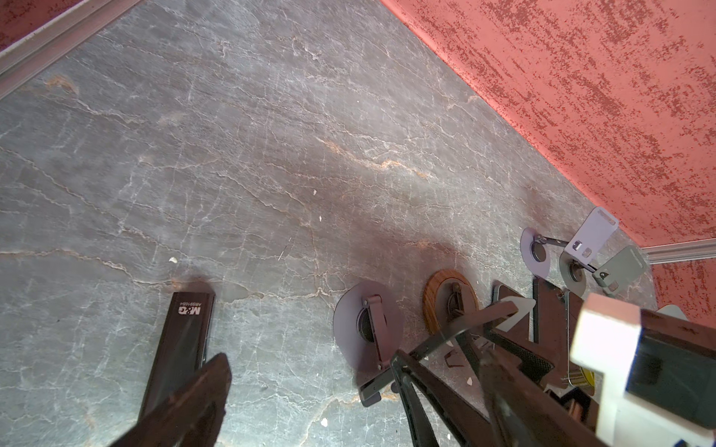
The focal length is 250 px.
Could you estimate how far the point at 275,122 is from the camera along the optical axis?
0.940ft

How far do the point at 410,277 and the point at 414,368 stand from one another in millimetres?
158

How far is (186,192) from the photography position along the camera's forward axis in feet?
0.75

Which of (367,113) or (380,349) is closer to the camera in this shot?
(380,349)

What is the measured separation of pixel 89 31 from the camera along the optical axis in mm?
228

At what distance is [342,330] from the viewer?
25.9 centimetres

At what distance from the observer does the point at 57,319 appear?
17.3cm

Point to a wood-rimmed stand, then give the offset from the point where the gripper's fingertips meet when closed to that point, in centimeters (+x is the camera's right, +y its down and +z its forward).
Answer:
[432, 298], offset (9.5, 3.8, 21.7)

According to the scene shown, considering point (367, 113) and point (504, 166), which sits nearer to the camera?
point (367, 113)

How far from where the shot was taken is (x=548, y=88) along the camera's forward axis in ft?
1.57

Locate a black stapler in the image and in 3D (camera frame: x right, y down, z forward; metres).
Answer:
[182,340], at (-0.117, 0.075, 0.170)

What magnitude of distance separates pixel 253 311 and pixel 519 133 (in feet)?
1.95

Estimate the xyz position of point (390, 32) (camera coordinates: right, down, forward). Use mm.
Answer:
(59, -300, 426)

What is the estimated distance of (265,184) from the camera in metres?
0.26

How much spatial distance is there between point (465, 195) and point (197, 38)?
15.71 inches

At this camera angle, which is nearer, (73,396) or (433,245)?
(73,396)

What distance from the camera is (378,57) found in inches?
15.59

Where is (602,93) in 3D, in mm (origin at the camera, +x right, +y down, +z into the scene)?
(446, -217, 454)

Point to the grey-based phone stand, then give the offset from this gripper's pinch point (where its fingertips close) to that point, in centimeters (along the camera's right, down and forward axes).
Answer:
[349,329], offset (-0.6, 5.4, 16.9)

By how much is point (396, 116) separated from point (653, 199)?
676 mm
